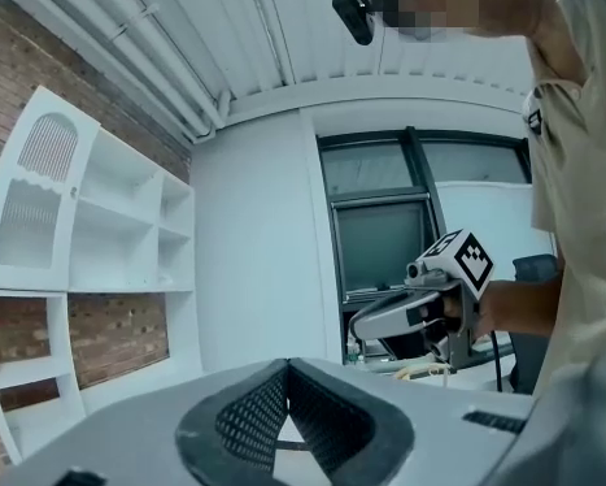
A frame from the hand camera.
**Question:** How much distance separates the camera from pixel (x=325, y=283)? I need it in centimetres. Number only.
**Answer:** 127.9

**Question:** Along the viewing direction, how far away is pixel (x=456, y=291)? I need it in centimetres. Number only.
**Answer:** 19.0

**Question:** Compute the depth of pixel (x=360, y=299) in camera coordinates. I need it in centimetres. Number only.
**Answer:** 155.6

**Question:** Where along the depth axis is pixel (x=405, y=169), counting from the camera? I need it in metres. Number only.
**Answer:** 1.816

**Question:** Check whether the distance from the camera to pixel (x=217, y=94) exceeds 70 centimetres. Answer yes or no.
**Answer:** Yes

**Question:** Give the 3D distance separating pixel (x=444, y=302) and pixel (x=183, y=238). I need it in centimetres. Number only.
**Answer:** 126.5

